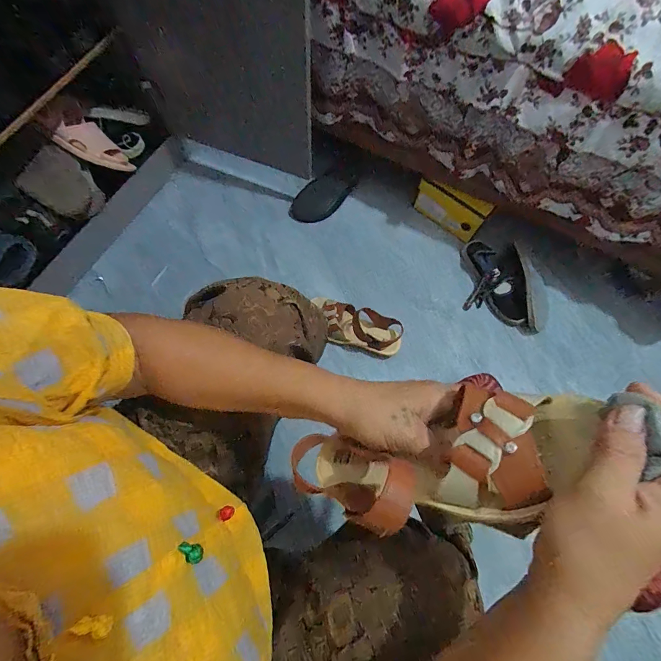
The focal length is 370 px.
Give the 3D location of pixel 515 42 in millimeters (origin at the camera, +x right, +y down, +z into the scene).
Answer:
(280, -435, 559)

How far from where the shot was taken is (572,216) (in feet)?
2.497

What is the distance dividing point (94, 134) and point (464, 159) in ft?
2.534

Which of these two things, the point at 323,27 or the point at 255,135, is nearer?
the point at 323,27

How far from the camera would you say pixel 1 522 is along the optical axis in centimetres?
17.9

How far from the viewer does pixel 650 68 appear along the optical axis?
0.524 metres

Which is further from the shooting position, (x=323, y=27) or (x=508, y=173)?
(x=508, y=173)

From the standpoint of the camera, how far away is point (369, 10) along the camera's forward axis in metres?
0.616

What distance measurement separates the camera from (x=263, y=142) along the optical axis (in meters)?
0.855

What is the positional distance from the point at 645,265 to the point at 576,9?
52.9cm

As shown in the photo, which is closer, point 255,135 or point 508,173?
point 508,173

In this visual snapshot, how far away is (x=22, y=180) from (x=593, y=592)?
0.998m

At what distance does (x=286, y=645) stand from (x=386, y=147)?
89.1 cm

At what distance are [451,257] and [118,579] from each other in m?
0.906

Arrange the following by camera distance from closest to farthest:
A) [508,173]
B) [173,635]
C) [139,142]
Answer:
[173,635]
[508,173]
[139,142]

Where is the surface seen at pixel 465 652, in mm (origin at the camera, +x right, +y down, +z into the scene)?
(85, 203, 233)

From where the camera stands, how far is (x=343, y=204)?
94.7 centimetres

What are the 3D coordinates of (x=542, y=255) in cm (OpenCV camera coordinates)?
(50.1, -17.8, 87.3)

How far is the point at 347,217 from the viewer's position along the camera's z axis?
95.6cm

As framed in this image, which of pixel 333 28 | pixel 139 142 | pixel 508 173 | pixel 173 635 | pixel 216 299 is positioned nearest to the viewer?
pixel 173 635

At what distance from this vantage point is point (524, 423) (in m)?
0.233

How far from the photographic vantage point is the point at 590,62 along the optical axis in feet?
1.789

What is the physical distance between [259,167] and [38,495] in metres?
0.852
